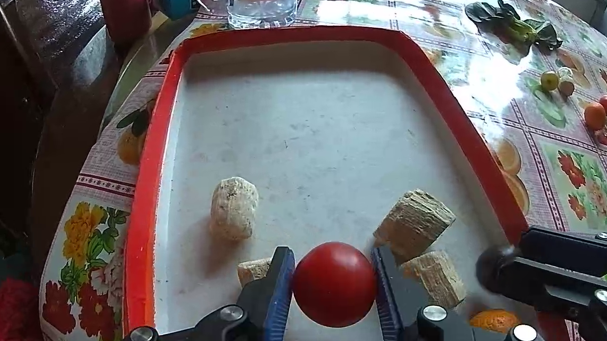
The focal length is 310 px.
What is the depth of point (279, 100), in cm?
22.5
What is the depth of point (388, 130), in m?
0.219
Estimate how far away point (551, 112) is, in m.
0.275
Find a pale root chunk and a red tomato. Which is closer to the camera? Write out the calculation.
Pale root chunk: pixel (417, 219), depth ~ 14.1 cm
Red tomato: pixel (334, 286), depth ~ 9.9 cm
Depths: 9.9 < 14.1
Closer to the camera: red tomato
